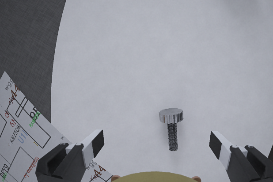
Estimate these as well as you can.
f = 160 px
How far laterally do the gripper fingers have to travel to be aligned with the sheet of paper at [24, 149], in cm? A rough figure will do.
Estimate: 20 centimeters to the left.

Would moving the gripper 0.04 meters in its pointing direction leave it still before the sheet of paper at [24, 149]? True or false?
false

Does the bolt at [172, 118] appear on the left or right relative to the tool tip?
Confirmed: right.

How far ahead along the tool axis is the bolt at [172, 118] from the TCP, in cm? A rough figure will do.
Roughly 3 centimeters ahead of the tips.

